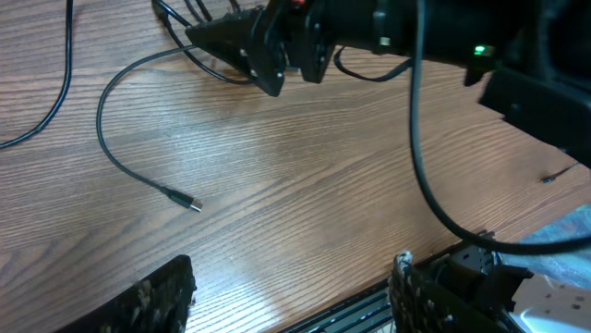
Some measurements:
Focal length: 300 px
Q: closest to cam between the surface at (339,313) and the surface at (464,89)?
A: the surface at (339,313)
Q: The surface at (124,69) nearer to the lens than the surface at (456,32)? Reply YES or NO.
A: NO
Q: What's the camera's distance to the surface at (316,235)? Measure in inches.
A: 17 in
Q: How far back from the lens is the surface at (58,63)? Measure in inches.
A: 12 in
Q: I'm wondering how far the surface at (199,98) is from the surface at (464,89). Measure in inches.
A: 18 in
Q: Tell me how far it is between the surface at (456,32) and the surface at (316,235). Measure in inches.
A: 12 in
Q: If I'm looking through this camera, how far away is the surface at (199,98)? Measure in inches.
A: 14 in
